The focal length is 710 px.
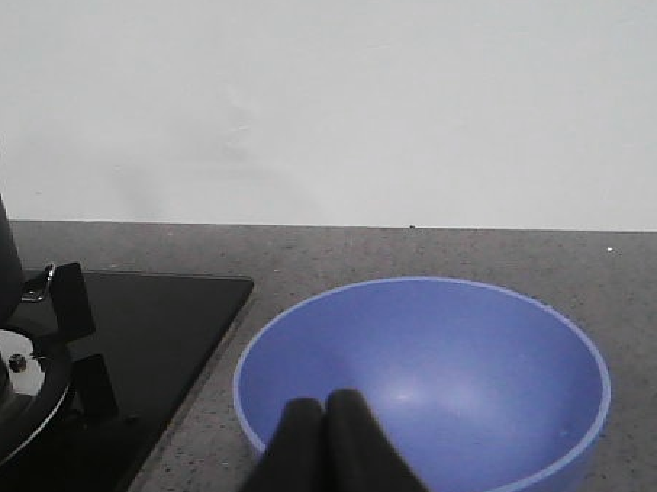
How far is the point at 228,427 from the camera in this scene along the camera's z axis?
1.240ft

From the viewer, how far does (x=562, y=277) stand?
48.9 centimetres

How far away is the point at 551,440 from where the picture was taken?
0.31 m

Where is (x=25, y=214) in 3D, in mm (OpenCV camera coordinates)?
(-280, -29, 659)

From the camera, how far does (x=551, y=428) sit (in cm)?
31.0

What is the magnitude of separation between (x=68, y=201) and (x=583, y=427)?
509 millimetres

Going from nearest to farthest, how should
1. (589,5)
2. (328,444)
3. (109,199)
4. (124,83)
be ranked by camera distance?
(328,444) → (589,5) → (124,83) → (109,199)

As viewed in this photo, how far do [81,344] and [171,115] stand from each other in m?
0.22

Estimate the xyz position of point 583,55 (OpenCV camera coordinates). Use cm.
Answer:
(17.8, -13.2, 50.0)

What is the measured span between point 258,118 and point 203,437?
28.3cm

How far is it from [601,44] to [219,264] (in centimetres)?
31.6

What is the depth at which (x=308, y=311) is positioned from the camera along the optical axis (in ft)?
1.12

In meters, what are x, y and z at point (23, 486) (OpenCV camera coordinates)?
(-0.146, 0.116, 0.342)

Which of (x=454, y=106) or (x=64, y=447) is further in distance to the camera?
(x=454, y=106)

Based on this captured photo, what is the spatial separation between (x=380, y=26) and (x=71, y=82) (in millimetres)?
259

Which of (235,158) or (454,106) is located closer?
(454,106)

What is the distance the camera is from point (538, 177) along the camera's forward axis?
54.4 cm

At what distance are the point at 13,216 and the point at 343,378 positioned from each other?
1.443 ft

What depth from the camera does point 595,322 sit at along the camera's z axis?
1.437ft

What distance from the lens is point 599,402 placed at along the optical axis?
0.26 m

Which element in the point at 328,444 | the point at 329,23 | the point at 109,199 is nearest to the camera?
the point at 328,444

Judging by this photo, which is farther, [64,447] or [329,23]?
[329,23]

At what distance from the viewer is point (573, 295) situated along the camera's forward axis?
467 mm
